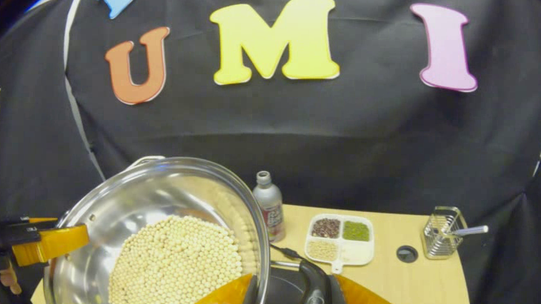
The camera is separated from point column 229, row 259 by 195mm.
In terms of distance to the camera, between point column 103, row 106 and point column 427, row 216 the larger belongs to point column 103, row 106.
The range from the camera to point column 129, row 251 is 221mm.
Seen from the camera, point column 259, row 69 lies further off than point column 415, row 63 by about 147mm.
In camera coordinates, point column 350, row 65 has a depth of 542mm.
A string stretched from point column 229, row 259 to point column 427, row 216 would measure 561mm.
